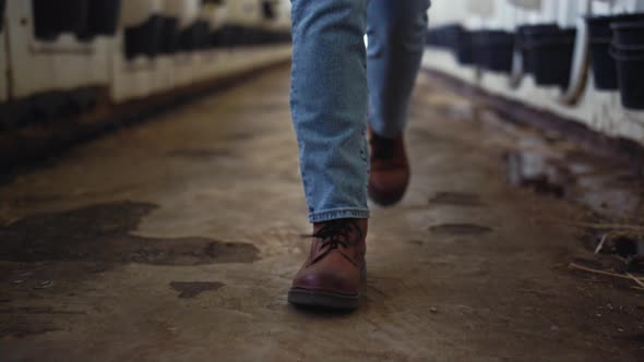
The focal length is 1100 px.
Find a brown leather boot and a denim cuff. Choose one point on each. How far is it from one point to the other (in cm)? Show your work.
Brown leather boot: pixel (332, 266), depth ≈ 193.7 cm
Denim cuff: pixel (338, 215), depth ≈ 195.9 cm
Gap across the image ≈ 9.0 cm
Depth gap = 195.9 - 193.7 = 2.2 cm
Straight-line distance = sqrt(gap across the image^2 + depth gap^2) = sqrt(9.0^2 + 2.2^2) = 9.3 cm
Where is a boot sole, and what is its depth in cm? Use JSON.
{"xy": [326, 297], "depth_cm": 189.6}
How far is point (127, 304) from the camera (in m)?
1.939
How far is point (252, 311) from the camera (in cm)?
190.7
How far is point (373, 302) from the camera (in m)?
1.960
